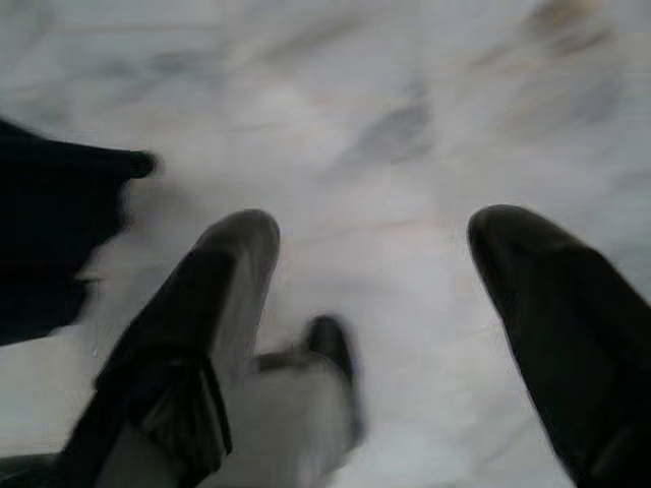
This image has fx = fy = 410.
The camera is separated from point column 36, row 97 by 787 millimetres.
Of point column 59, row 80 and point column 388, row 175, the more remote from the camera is point column 59, row 80.
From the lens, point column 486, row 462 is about 599 millimetres away.
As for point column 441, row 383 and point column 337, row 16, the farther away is point column 337, row 16.
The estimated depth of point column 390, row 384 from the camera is 637 millimetres.
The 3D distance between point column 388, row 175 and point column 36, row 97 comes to 694 millimetres.
